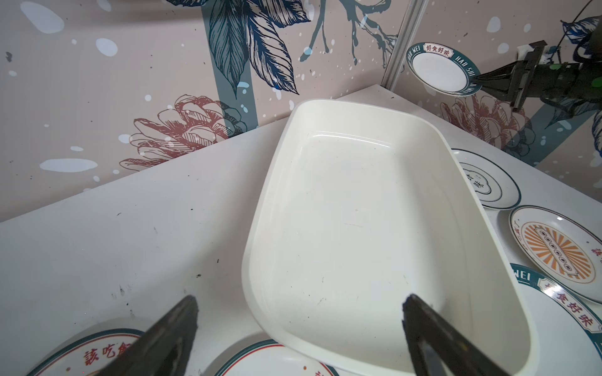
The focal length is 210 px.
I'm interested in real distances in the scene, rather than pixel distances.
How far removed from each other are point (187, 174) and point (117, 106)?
152 millimetres

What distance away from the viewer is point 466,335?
0.28m

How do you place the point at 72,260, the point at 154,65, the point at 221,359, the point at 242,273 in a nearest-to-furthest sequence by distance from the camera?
1. the point at 242,273
2. the point at 221,359
3. the point at 72,260
4. the point at 154,65

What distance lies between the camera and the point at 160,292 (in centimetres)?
29.2

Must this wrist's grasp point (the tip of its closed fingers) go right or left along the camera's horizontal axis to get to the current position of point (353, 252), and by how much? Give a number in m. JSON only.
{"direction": "right", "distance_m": 0.088}

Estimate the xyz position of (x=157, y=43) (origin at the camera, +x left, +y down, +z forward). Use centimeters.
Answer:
(23.5, -21.7, 35.0)

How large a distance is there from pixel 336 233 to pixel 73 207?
1.481 ft

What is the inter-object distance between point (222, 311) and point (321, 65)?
1.947 ft

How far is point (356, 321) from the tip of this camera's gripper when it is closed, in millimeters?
234

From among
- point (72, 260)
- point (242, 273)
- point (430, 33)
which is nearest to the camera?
point (242, 273)

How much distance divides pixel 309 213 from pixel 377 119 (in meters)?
0.28

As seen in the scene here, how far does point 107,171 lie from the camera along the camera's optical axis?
401 mm

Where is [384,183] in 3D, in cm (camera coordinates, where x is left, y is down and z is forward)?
(-18.4, 0.1, 45.8)

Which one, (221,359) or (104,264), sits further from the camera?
(104,264)

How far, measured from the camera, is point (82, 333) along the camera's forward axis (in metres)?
0.26

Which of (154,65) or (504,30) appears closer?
(154,65)

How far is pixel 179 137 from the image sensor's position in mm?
456

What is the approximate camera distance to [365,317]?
0.930 feet

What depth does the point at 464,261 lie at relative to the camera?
31.7 cm

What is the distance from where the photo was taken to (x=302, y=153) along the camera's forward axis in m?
0.49

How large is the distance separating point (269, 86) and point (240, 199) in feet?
0.94

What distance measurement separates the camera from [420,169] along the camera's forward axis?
47.3 cm

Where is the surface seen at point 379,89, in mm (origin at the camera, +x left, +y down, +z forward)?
(-293, -322, 773)

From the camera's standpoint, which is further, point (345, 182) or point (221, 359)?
point (345, 182)

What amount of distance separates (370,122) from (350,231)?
27.5 cm

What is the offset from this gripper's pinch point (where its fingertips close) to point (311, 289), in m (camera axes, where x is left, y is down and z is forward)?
(-0.018, 0.090, 0.206)

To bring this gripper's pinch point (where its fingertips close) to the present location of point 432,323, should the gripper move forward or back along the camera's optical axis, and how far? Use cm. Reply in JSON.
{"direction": "back", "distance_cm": 1.8}
